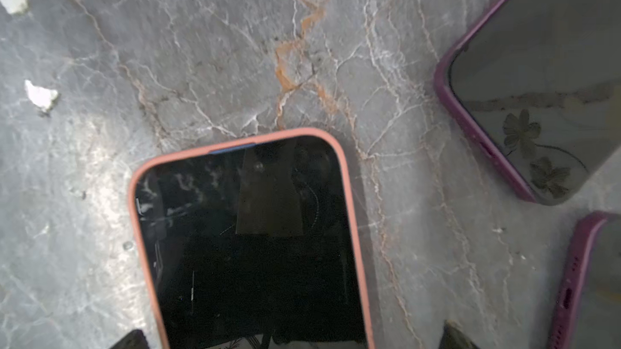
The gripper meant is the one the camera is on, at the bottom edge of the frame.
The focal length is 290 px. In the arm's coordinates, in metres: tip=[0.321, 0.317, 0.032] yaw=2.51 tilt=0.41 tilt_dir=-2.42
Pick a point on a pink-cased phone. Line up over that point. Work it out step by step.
Pink-cased phone: at (255, 274)
Spot straight below the gripper: (284, 326)
Gap right in the picture: about -0.011 m
Gap up in the picture: about 0.020 m
Picture right, in the arm's axes = (cos(yaw), sin(yaw)) = (cos(2.51), sin(2.51)) = (-0.807, 0.590)
Picture up, in the arm's axes = (-sin(yaw), cos(yaw)) = (-0.590, -0.807)
Move = gap right * picture right + gap up * picture up = -0.011 * (-0.807, 0.590) + 0.020 * (-0.590, -0.807) = (-0.003, -0.023) m
Goal = tip + move = (0.321, 0.317) + (-0.003, -0.023) = (0.318, 0.294) m
Distance to move = sqrt((-0.003)^2 + (-0.023)^2) = 0.023 m
Lined up before moving (within 0.02 m)? 0.023 >= 0.02, so no
